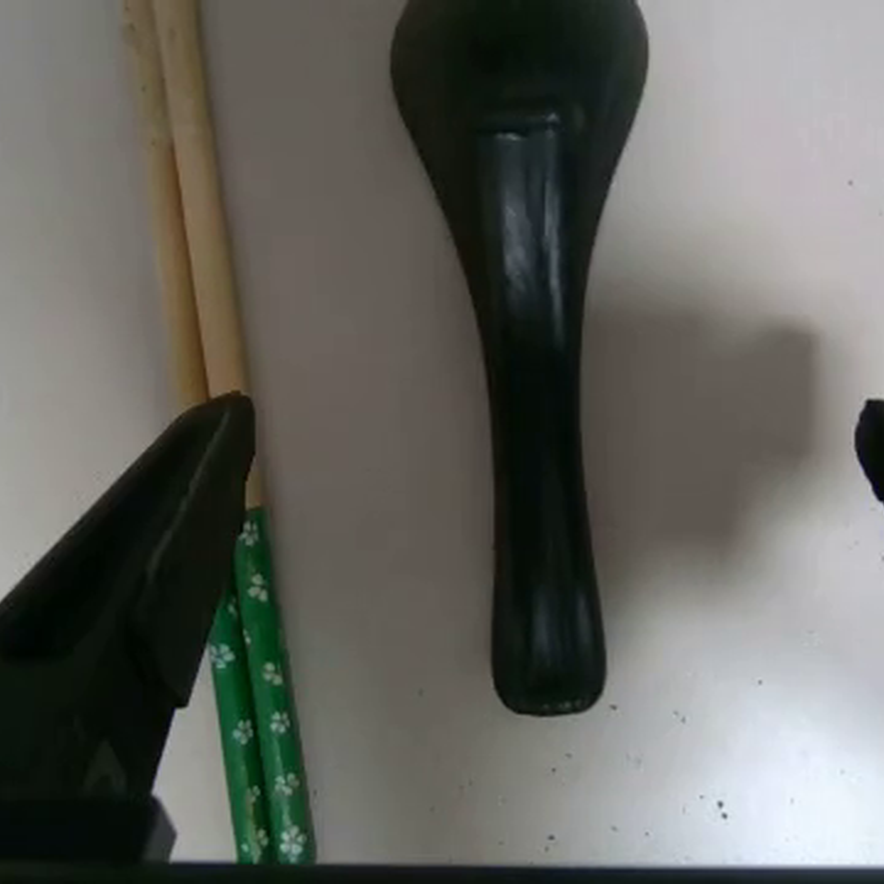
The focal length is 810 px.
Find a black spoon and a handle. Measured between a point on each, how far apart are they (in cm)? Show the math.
Black spoon: at (519, 72), depth ≈ 13.4 cm
Handle: at (531, 310), depth ≈ 14.0 cm
Offset across the image ≈ 3.9 cm
Depth offset = 14.0 - 13.4 = 0.6 cm
Straight-line distance = sqrt(offset across the image^2 + depth offset^2) = sqrt(3.9^2 + 0.6^2) = 3.9 cm
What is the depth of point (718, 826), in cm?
16.4
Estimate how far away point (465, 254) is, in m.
0.143
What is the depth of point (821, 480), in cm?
15.9
